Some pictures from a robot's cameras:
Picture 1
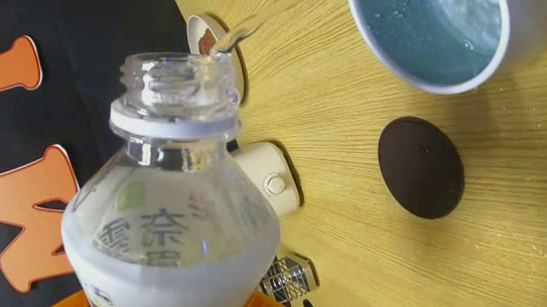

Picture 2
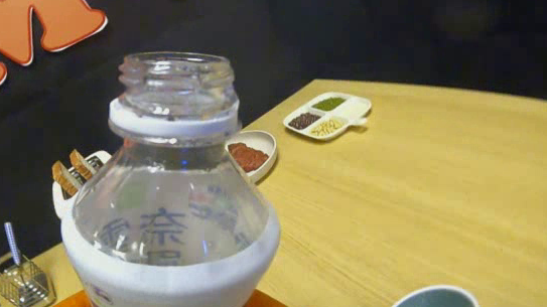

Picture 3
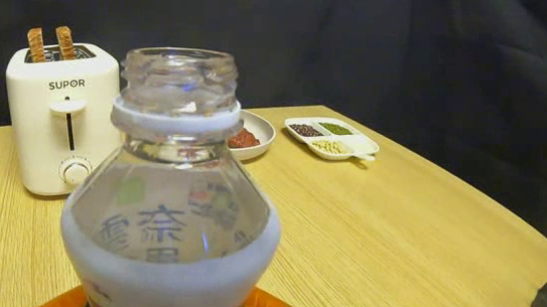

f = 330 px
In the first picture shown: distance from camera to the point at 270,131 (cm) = 58.1
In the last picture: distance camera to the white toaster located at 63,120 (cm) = 27.0
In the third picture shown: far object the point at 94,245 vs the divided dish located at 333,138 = divided dish located at 333,138
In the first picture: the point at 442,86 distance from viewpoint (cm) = 14.1
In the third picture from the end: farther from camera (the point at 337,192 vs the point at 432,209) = point at 337,192
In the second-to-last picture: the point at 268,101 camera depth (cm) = 90.0
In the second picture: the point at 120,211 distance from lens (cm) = 7.3
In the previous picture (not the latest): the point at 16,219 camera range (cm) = 53.4
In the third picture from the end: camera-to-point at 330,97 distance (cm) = 40.6
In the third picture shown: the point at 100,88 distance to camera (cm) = 28.2
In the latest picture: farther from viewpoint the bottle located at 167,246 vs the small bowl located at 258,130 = small bowl
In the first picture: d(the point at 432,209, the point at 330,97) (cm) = 19.4
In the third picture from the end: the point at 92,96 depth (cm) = 67.1
